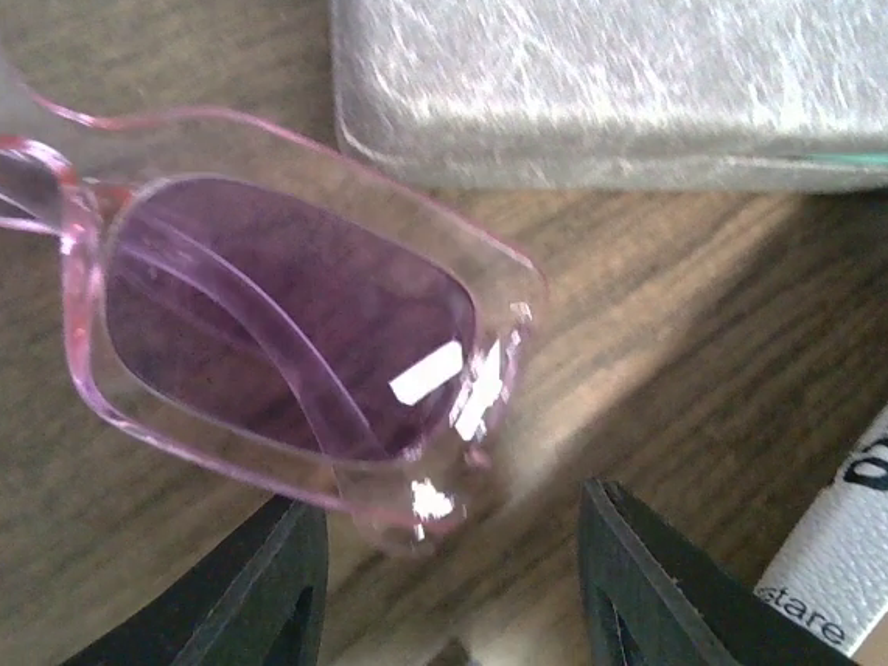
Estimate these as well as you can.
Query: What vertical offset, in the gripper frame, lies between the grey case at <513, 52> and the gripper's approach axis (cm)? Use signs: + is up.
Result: 6.7
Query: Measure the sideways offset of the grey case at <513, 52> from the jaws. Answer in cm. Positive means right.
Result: 0.8
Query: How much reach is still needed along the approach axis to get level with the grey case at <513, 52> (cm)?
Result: 1.6
